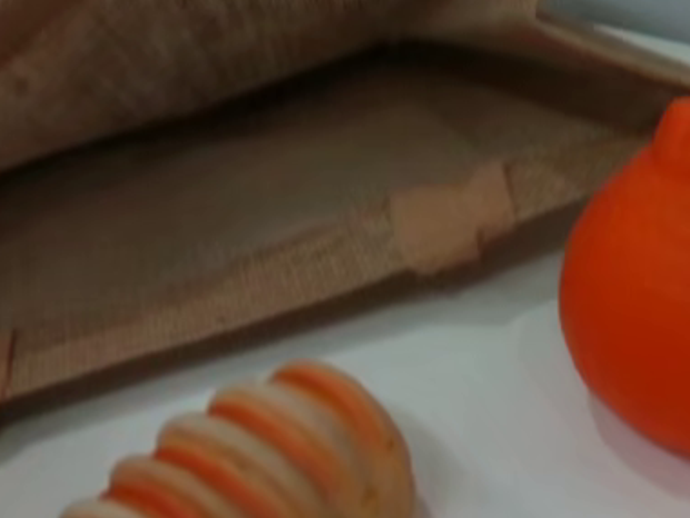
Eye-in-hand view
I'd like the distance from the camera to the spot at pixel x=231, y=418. 0.256 m
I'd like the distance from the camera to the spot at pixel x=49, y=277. 0.384 m
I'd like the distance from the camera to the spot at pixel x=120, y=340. 0.345 m
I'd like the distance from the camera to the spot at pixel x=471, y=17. 0.384 m
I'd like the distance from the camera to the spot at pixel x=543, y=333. 0.326 m
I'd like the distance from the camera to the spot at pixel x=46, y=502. 0.306 m
